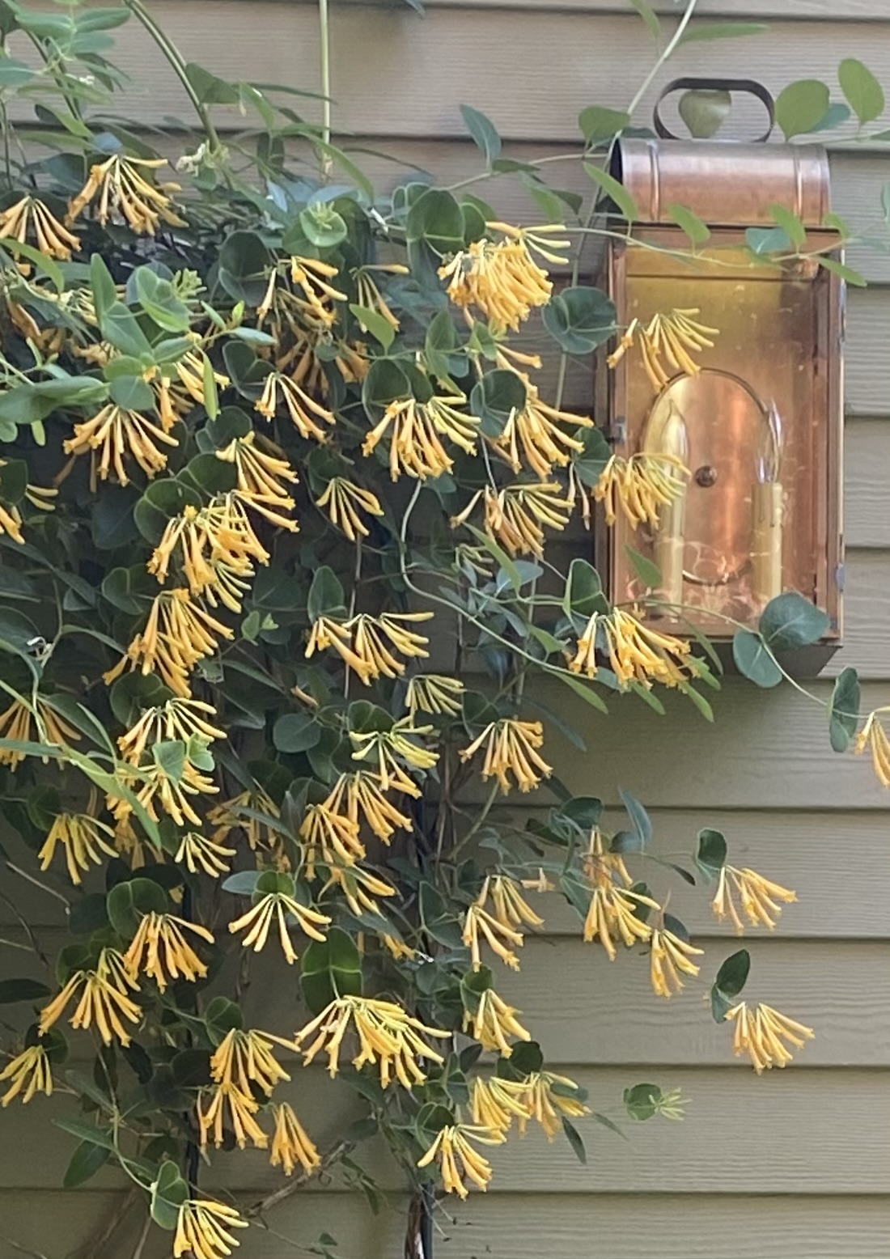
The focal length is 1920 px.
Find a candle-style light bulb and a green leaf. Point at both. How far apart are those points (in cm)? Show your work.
Candle-style light bulb: at (672, 510), depth ≈ 136.6 cm
Green leaf: at (722, 31), depth ≈ 134.4 cm
Offset in the image plane ≈ 33.6 cm
Depth offset = 136.6 - 134.4 = 2.2 cm
Distance = sqrt(offset in the image plane^2 + depth offset^2) = sqrt(33.6^2 + 2.2^2) = 33.7 cm
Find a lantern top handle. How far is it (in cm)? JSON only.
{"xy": [714, 87], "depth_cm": 143.7}
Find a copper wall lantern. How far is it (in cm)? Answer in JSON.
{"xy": [738, 378], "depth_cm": 139.2}
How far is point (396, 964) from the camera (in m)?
1.292
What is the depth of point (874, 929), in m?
1.464
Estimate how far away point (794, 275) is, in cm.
137.8
